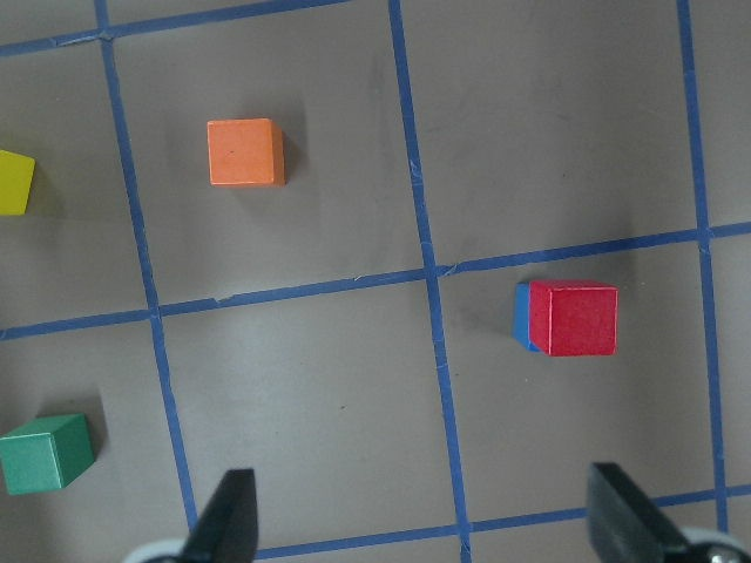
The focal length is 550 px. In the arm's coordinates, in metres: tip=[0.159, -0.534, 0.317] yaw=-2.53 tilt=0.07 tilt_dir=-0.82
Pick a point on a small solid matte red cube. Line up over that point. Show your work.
Small solid matte red cube: at (572, 311)
Where the gripper would land: (396, 330)
Gap right in the picture ≈ 0.122 m
Gap up in the picture ≈ 0.023 m
Picture right, in the arm's axes = (cos(yaw), sin(yaw)) = (cos(-2.53), sin(-2.53)) = (-0.819, -0.574)
Picture up, in the arm's axes = (-sin(yaw), cos(yaw)) = (0.574, -0.819)
Move = gap right * picture right + gap up * picture up = 0.122 * (-0.819, -0.574) + 0.023 * (0.574, -0.819) = (-0.087, -0.089) m
New position = tip + move = (0.159, -0.534) + (-0.087, -0.089) = (0.072, -0.623) m
Distance to move = sqrt((-0.087)^2 + (-0.089)^2) = 0.124 m
Lined up to begin with (within 0.02 m)? 0.124 >= 0.02, so no
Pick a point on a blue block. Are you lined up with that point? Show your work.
Blue block: at (522, 287)
Where the gripper would land: (396, 330)
Gap right in the picture ≈ 0.106 m
Gap up in the picture ≈ 0.037 m
Picture right, in the arm's axes = (cos(yaw), sin(yaw)) = (cos(-2.53), sin(-2.53)) = (-0.819, -0.574)
Picture up, in the arm's axes = (-sin(yaw), cos(yaw)) = (0.574, -0.819)
Move = gap right * picture right + gap up * picture up = 0.106 * (-0.819, -0.574) + 0.037 * (0.574, -0.819) = (-0.066, -0.091) m
New position = tip + move = (0.159, -0.534) + (-0.066, -0.091) = (0.093, -0.625) m
Distance to move = sqrt((-0.066)^2 + (-0.091)^2) = 0.112 m
Lined up (within 0.02 m)? 0.112 >= 0.02, so no
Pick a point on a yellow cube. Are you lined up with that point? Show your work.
Yellow cube: at (17, 167)
Where the gripper would land: (396, 330)
Gap right in the picture ≈ -0.306 m
Gap up in the picture ≈ 0.144 m
Picture right, in the arm's axes = (cos(yaw), sin(yaw)) = (cos(-2.53), sin(-2.53)) = (-0.819, -0.574)
Picture up, in the arm's axes = (-sin(yaw), cos(yaw)) = (0.574, -0.819)
Move = gap right * picture right + gap up * picture up = -0.306 * (-0.819, -0.574) + 0.144 * (0.574, -0.819) = (0.333, 0.058) m
New position = tip + move = (0.159, -0.534) + (0.333, 0.058) = (0.492, -0.476) m
Distance to move = sqrt(0.333^2 + 0.058^2) = 0.338 m
Lined up (within 0.02 m)? 0.338 >= 0.02, so no
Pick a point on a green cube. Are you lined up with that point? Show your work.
Green cube: at (45, 452)
Where the gripper would land: (396, 330)
Gap right in the picture ≈ -0.290 m
Gap up in the picture ≈ -0.089 m
Picture right, in the arm's axes = (cos(yaw), sin(yaw)) = (cos(-2.53), sin(-2.53)) = (-0.819, -0.574)
Picture up, in the arm's axes = (-sin(yaw), cos(yaw)) = (0.574, -0.819)
Move = gap right * picture right + gap up * picture up = -0.290 * (-0.819, -0.574) + (-0.089) * (0.574, -0.819) = (0.186, 0.239) m
New position = tip + move = (0.159, -0.534) + (0.186, 0.239) = (0.345, -0.295) m
Distance to move = sqrt(0.186^2 + 0.239^2) = 0.303 m
Lined up (within 0.02 m)? 0.303 >= 0.02, so no
